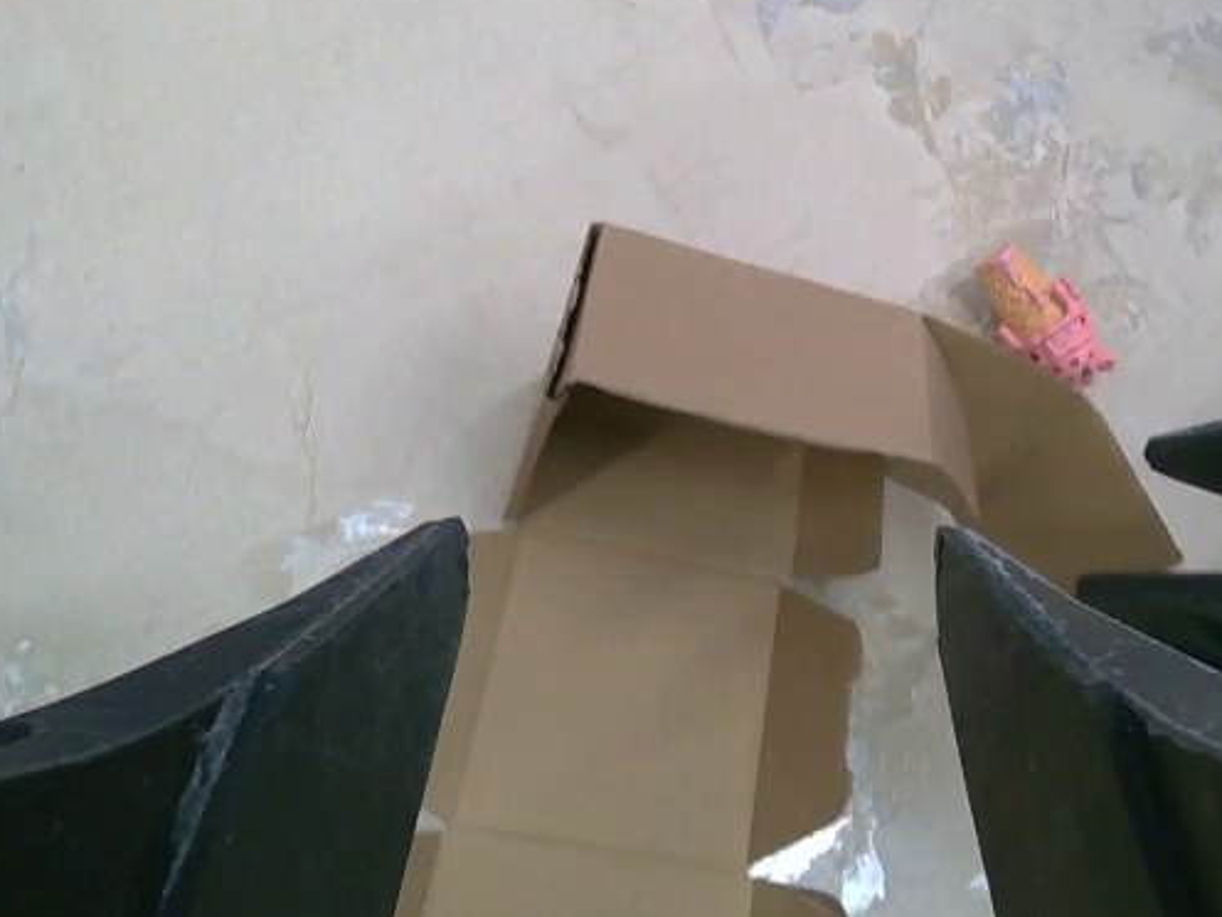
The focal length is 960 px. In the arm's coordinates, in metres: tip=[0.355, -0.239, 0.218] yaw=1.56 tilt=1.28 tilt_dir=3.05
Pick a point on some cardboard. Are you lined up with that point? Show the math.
Cardboard: at (644, 735)
Where the gripper would land if it went straight down: (551, 697)
Error right in the picture ≈ 0.033 m
Error up in the picture ≈ -0.012 m
Picture right, in the arm's axes = (cos(yaw), sin(yaw)) = (cos(1.56), sin(1.56)) = (0.011, 1.000)
Picture up, in the arm's axes = (-sin(yaw), cos(yaw)) = (-1.000, 0.011)
Move = error right * picture right + error up * picture up = 0.033 * (0.011, 1.000) + (-0.012) * (-1.000, 0.011) = (0.012, 0.033) m
Goal = tip + move = (0.355, -0.239) + (0.012, 0.033) = (0.367, -0.206) m
Distance to move = sqrt(0.012^2 + 0.033^2) = 0.035 m
Lined up (within 0.02 m)? 0.035 >= 0.02, so no
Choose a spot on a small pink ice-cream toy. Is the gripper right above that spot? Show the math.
Small pink ice-cream toy: at (1048, 326)
Where the gripper would land if it went straight down: (551, 697)
Error right in the picture ≈ 0.194 m
Error up in the picture ≈ 0.155 m
Picture right, in the arm's axes = (cos(yaw), sin(yaw)) = (cos(1.56), sin(1.56)) = (0.011, 1.000)
Picture up, in the arm's axes = (-sin(yaw), cos(yaw)) = (-1.000, 0.011)
Move = error right * picture right + error up * picture up = 0.194 * (0.011, 1.000) + 0.155 * (-1.000, 0.011) = (-0.153, 0.196) m
Goal = tip + move = (0.355, -0.239) + (-0.153, 0.196) = (0.202, -0.043) m
Distance to move = sqrt((-0.153)^2 + 0.196^2) = 0.249 m
Lined up (within 0.02 m)? 0.249 >= 0.02, so no
